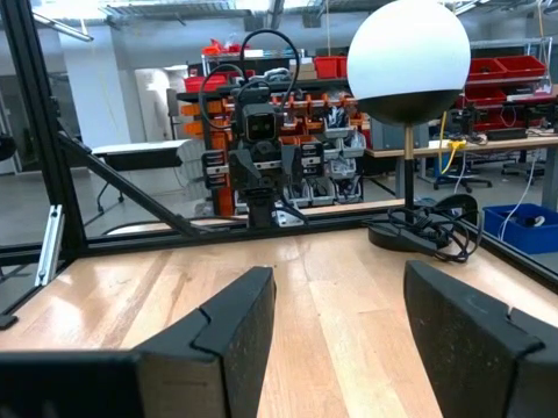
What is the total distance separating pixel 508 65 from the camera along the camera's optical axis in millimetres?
3213

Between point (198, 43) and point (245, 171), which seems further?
point (198, 43)

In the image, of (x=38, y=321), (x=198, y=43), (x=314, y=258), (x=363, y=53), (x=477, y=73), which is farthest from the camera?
(x=198, y=43)

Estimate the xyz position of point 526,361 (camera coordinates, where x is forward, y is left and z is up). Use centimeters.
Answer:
(5.4, -3.8, -2.3)

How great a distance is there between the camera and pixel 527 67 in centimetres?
317.3

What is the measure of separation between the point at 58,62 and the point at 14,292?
16.053 feet

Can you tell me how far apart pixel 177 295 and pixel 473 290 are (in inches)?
20.23

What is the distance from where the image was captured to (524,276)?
48.9 centimetres

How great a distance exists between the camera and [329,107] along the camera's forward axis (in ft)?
7.251

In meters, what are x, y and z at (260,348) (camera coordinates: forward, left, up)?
(0.085, 0.004, -0.032)

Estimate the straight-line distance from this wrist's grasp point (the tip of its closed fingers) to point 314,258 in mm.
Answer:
525

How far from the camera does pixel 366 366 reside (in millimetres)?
359

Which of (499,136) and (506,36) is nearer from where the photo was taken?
(499,136)

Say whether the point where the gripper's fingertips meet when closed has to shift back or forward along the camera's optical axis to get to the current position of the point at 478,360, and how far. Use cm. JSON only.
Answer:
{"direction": "back", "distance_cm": 4.1}

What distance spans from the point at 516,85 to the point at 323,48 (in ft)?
7.391

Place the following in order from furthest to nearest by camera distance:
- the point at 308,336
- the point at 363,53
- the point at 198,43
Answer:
the point at 198,43 > the point at 363,53 > the point at 308,336

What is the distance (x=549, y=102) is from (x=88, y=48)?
4.893 meters

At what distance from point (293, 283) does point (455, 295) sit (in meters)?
0.473

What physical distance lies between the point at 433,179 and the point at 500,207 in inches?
41.73

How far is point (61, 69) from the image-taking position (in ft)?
15.288

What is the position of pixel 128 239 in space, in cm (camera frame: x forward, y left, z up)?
(76.1, 29.5, -6.1)

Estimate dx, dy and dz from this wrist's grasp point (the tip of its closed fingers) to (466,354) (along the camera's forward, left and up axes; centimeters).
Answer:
(-3.7, -1.9, -0.9)

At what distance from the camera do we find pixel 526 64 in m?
3.183

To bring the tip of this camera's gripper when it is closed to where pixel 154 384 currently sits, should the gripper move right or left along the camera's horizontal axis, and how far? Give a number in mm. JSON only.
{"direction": "left", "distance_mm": 30}

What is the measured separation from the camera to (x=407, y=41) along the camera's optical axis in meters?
0.535

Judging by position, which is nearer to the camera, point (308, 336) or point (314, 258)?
point (308, 336)

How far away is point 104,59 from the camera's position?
15.330 ft
